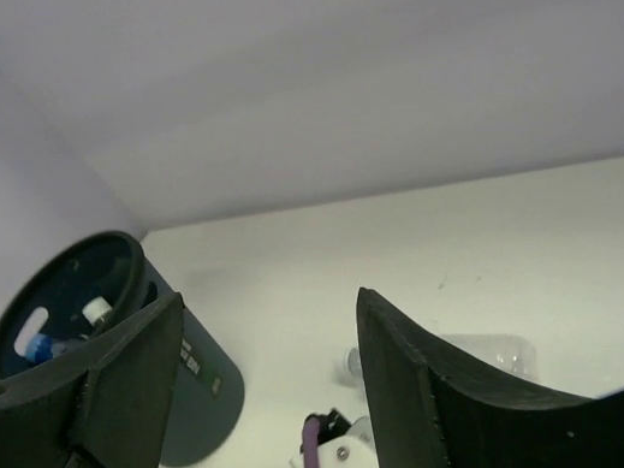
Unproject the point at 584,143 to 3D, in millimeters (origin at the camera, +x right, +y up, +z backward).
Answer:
(344, 114, -616)

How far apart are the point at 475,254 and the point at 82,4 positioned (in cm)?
64.5

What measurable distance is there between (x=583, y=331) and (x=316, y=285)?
0.337 m

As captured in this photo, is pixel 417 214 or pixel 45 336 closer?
pixel 45 336

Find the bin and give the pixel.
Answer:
(204, 395)

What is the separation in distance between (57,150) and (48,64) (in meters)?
0.173

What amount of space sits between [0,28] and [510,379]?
2.995 ft

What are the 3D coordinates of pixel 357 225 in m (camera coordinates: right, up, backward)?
(0.070, 0.013, -0.745)

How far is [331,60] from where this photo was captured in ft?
2.055

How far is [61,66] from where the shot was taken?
0.757 metres

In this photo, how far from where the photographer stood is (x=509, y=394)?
0.071 metres

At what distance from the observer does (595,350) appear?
46.9cm

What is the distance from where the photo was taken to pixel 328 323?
24.99 inches

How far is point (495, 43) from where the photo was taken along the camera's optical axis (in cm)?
55.5

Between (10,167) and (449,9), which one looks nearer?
(449,9)

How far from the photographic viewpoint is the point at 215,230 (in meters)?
0.915

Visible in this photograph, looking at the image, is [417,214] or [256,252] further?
[256,252]

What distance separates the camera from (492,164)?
26.58 inches
